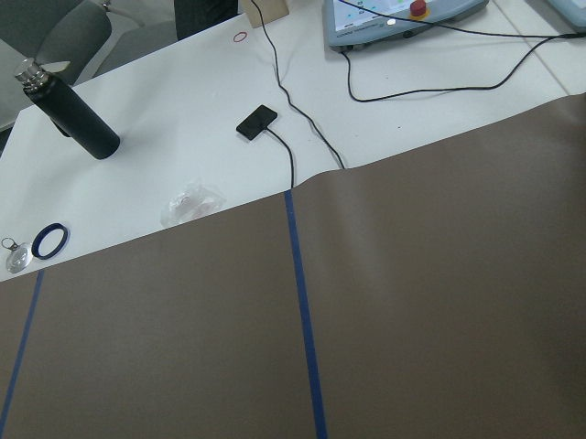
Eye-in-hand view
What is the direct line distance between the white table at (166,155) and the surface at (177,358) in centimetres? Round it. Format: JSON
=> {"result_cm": 50}
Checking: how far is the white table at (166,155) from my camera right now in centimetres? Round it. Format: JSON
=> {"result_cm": 86}
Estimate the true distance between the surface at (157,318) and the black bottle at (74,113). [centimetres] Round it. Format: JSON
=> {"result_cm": 55}
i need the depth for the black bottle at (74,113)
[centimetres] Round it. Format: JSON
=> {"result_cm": 86}
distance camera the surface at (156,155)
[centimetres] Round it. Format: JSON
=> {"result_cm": 88}
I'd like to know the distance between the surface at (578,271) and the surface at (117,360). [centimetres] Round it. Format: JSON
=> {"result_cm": 50}
